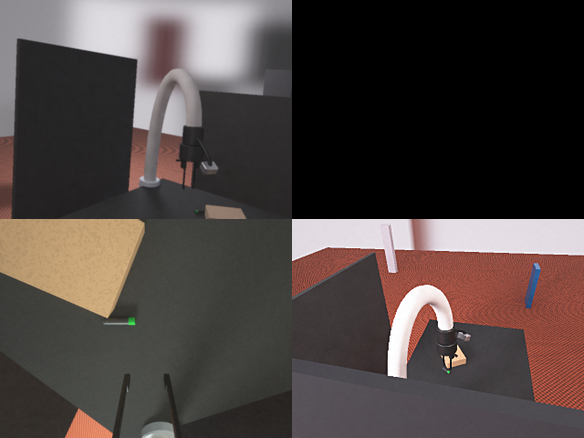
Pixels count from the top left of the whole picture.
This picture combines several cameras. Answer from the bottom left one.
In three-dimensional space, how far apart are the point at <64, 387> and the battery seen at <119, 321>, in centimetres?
around 18.8 cm
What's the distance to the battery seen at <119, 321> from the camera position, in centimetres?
around 17.6 cm
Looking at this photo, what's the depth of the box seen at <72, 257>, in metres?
around 0.120 m
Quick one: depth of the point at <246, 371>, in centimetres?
around 23.3 cm
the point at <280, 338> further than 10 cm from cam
yes
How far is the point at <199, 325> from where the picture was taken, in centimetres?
around 19.1 cm
